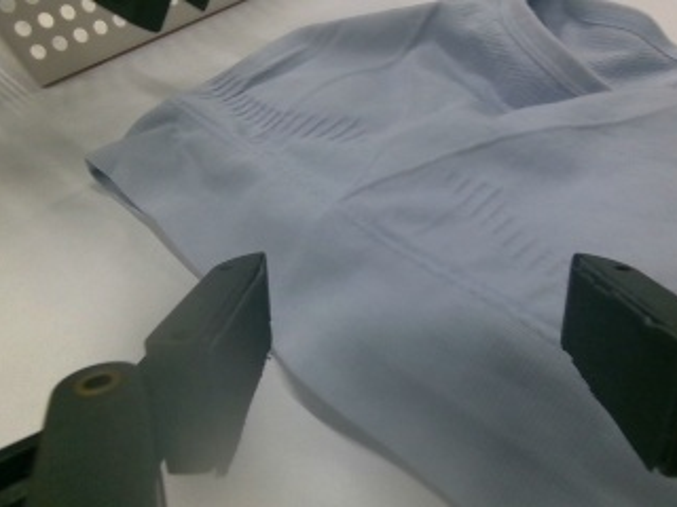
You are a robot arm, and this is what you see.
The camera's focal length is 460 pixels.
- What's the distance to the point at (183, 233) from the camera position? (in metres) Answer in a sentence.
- The point at (183, 233) sits about 0.219 meters away.
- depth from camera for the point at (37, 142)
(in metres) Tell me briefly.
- 0.294 meters or so.
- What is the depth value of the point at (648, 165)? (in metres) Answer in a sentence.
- Its depth is about 0.174 meters.
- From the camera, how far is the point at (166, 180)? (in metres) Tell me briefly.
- 0.247 meters.
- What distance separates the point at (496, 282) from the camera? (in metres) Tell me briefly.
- Depth: 0.153 meters.
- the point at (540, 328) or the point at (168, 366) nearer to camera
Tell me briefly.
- Closer: the point at (168, 366)
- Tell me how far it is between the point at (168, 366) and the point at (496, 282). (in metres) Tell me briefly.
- approx 0.115 meters
